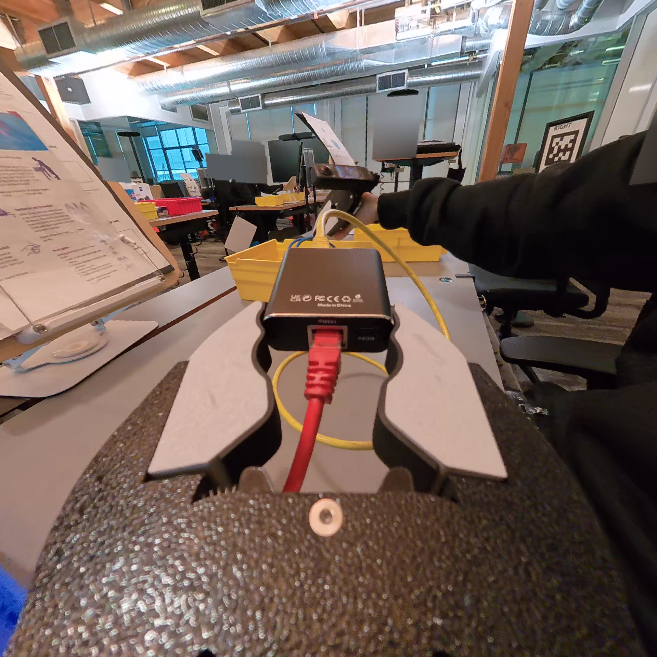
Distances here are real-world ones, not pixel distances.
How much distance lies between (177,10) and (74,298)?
15.547 ft

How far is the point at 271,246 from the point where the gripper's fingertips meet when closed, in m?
0.67

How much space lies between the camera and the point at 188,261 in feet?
8.14

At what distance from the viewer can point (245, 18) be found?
3.07 meters

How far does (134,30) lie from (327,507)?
553.7 cm

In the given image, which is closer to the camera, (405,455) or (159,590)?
(159,590)

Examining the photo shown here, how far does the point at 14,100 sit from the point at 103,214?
18.5 cm

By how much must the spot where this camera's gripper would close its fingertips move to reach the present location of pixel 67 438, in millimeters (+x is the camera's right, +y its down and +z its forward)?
(-297, 136, 171)

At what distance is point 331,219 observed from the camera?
58.2 centimetres

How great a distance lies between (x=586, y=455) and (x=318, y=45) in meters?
6.40

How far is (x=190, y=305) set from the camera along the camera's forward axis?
2.117 feet

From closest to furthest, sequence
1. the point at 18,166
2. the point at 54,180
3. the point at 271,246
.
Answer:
the point at 18,166
the point at 54,180
the point at 271,246

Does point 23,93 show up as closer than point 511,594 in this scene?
No

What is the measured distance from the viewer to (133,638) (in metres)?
0.04

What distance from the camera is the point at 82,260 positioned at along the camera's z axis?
0.40 m

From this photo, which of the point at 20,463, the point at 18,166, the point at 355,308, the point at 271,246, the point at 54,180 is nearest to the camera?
the point at 355,308

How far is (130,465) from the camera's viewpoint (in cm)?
6.0

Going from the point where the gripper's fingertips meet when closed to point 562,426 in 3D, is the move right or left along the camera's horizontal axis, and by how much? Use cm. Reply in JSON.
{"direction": "right", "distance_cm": 27.0}

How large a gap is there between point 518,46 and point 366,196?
390.2 centimetres

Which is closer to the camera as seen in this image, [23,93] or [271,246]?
[23,93]

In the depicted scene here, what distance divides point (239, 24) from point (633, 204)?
4.62 metres

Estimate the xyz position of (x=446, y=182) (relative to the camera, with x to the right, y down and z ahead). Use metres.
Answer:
(0.200, -0.248, 0.469)

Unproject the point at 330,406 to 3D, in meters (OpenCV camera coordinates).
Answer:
(0.002, 0.096, 0.339)

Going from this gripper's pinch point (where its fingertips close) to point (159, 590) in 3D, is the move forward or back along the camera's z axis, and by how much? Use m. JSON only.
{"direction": "back", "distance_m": 0.102}

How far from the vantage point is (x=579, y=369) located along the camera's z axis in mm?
425

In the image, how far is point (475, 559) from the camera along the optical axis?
0.145 feet

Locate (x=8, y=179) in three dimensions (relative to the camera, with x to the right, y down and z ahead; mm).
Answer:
(-422, -196, 364)
